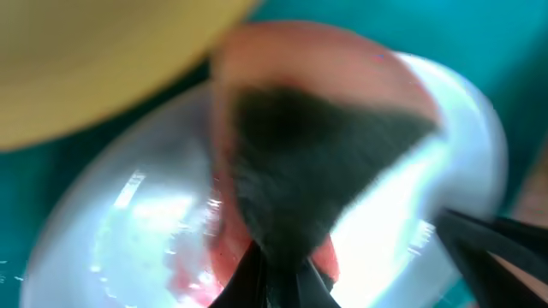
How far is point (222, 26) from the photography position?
0.261 feet

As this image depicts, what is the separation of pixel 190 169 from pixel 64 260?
5.7 centimetres

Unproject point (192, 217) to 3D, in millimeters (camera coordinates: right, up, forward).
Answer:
(-32, -24, 108)

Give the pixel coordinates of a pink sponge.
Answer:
(317, 146)

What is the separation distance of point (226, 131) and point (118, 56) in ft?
0.118

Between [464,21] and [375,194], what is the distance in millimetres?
78

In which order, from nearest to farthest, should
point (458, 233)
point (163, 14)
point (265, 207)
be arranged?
point (163, 14) < point (265, 207) < point (458, 233)

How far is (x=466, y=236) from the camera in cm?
13.5

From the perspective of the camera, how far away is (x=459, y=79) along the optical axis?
0.374 feet

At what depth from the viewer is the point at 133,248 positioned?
4.23 inches

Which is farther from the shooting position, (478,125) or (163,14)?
(478,125)

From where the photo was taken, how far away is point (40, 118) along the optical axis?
75mm

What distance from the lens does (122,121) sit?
0.084m

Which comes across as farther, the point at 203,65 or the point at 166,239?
the point at 166,239

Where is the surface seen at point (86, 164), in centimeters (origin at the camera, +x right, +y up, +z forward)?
(-6.0, -0.3, 8.7)

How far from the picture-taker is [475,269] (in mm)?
131

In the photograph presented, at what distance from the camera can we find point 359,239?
0.470 ft

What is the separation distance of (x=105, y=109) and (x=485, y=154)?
17.0 centimetres
